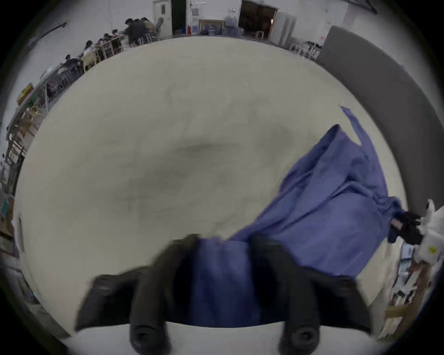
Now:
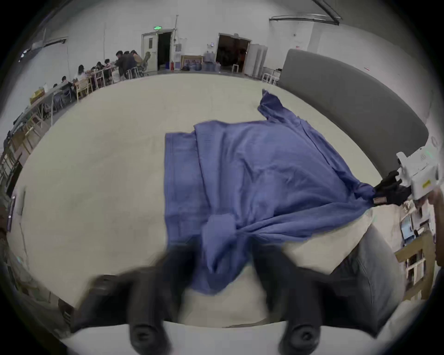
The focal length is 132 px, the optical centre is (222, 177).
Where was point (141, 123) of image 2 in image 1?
[119, 133]
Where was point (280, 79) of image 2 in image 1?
[320, 56]
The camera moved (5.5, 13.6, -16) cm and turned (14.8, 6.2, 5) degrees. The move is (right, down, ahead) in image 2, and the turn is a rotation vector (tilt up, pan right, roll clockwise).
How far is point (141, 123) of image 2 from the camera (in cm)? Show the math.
Match in image 1: (119, 133)
Lens distortion: too large to triangulate
Estimated depth: about 29.8 cm
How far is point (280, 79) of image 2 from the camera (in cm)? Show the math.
Match in image 1: (320, 56)
Lens distortion: too large to triangulate
Estimated depth: about 112.5 cm
